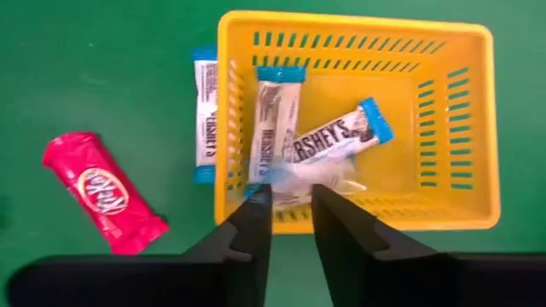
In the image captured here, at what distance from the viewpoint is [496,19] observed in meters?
0.219

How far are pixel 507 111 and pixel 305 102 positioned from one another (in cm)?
16.2

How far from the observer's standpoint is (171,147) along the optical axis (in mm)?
194

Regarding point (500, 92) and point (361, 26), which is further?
point (500, 92)

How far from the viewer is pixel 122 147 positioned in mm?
191

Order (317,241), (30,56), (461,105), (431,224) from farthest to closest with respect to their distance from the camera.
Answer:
(30,56) > (461,105) > (431,224) > (317,241)

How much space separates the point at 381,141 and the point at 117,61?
0.194 meters

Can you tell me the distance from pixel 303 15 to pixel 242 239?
126 mm

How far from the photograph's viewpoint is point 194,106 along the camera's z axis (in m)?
0.196

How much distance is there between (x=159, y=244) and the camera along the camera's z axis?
189 millimetres

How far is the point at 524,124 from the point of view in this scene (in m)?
0.216

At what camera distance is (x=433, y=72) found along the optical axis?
0.602 ft

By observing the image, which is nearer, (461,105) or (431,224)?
(431,224)

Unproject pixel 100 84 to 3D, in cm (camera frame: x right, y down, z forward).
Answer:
(-12.0, -4.7, 19.2)

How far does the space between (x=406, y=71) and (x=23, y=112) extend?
265mm

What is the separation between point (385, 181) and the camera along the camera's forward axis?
7.87 inches

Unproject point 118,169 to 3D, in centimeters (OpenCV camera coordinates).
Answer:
(-10.4, 1.1, 18.6)
